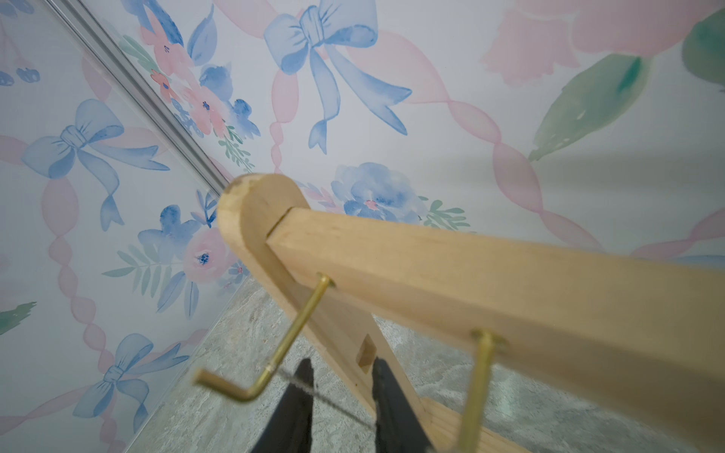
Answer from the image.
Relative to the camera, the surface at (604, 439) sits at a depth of 10.2 inches.
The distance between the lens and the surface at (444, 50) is 8.6 inches.
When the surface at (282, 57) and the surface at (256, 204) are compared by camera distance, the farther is the surface at (282, 57).
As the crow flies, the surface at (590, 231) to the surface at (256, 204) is 13.8 inches.
